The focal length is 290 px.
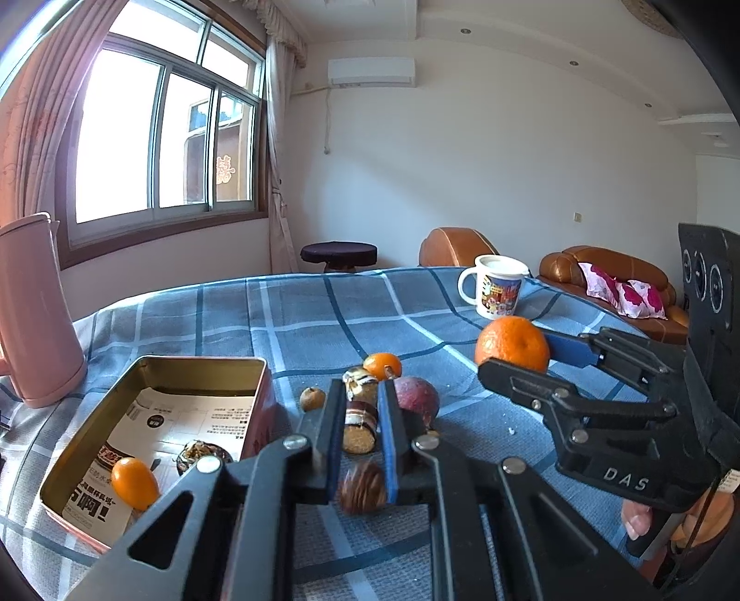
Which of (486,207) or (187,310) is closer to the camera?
(187,310)

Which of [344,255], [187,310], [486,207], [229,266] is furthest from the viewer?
[486,207]

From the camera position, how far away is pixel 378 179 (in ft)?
7.456

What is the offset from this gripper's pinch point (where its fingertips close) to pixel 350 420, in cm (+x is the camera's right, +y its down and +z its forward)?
(-0.8, 4.0, 6.4)

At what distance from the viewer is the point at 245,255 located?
6.385 ft

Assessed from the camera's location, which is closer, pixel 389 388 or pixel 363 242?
pixel 389 388

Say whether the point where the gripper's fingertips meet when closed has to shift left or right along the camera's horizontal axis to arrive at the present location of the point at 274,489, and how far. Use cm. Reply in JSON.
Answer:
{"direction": "left", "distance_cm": 2.1}

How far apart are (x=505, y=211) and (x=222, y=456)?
269.6 cm

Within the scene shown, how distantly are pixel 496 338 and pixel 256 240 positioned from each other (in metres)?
2.244

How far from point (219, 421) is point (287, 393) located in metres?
0.073

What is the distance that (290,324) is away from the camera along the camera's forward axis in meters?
0.383

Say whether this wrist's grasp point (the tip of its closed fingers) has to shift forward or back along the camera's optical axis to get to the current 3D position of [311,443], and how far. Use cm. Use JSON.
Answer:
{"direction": "back", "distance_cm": 5.2}

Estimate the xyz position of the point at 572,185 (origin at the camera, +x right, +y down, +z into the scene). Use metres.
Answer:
(2.076, -1.289, 1.981)

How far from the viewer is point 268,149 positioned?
76.75 inches

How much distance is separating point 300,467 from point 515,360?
114 mm

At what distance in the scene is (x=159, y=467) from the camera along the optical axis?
15.5 cm

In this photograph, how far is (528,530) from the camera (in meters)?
0.040

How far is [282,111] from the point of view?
70.99 inches

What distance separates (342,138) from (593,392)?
2585 mm

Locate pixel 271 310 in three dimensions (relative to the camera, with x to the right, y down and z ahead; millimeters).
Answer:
(-130, -9, 393)

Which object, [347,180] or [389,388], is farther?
[347,180]

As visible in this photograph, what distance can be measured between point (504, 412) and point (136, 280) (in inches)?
54.73

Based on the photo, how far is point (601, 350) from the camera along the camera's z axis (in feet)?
0.405

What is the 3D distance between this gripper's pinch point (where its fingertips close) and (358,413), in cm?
8.0

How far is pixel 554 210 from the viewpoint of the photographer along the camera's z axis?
2.111 meters

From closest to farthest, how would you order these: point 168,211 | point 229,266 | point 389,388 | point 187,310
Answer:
1. point 389,388
2. point 187,310
3. point 168,211
4. point 229,266

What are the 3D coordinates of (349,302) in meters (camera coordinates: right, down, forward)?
(-0.019, -0.022, 0.439)
